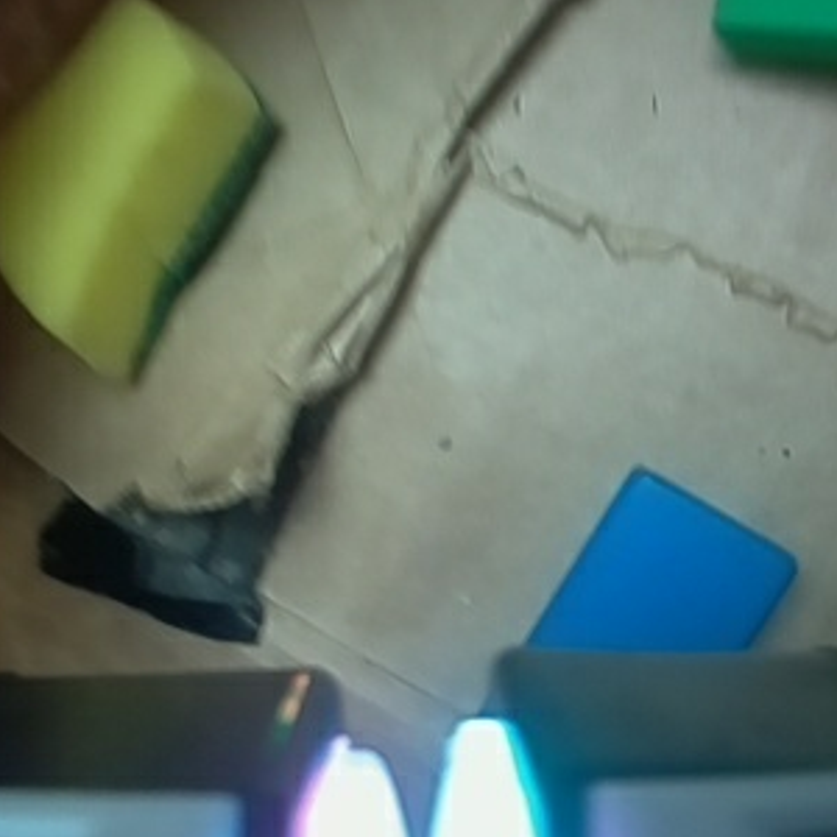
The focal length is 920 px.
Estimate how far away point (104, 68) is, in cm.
16.2
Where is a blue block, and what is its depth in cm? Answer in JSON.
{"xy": [670, 576], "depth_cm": 14.7}
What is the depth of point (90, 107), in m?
0.16
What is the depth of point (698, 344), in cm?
15.8
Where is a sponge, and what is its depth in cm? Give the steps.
Position in the image: (118, 179)
Edges: (35, 316), (202, 39)
Span in the image = √((202 − 35)² + (316 − 39)²) = 323 px
Physical span ≈ 5.8 cm
Distance = focal length × physical span ÷ span in the image = 920 × 5.8 ÷ 323 = 16.5 cm
